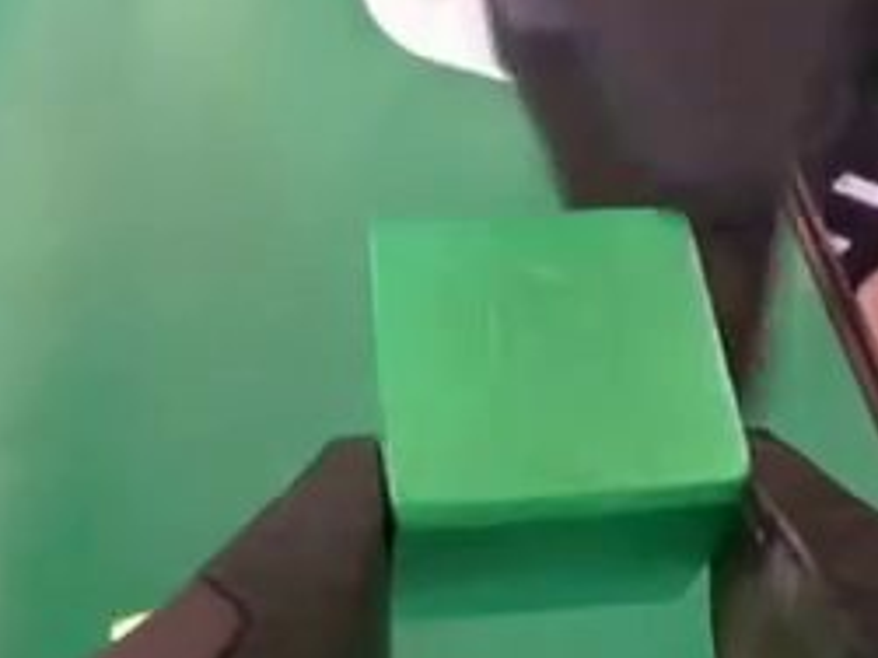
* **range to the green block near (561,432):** 9.3 cm
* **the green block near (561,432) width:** 2.9 cm
